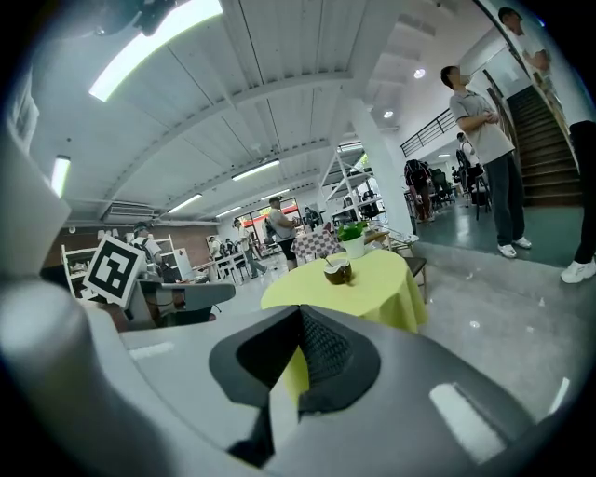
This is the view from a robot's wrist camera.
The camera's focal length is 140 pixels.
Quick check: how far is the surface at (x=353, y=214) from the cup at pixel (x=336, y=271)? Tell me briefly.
About 3.59m, straight-line.
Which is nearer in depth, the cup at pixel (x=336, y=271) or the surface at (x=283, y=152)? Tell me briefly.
That would be the cup at pixel (x=336, y=271).
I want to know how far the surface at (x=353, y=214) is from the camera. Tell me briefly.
Its depth is about 3.69m.
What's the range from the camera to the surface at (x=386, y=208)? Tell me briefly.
About 1.83m.
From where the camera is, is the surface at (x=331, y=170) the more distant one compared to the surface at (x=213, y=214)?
no
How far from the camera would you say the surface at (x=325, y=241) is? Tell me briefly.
2.30m.
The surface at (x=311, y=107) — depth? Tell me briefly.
Somewhere near 1.90m.
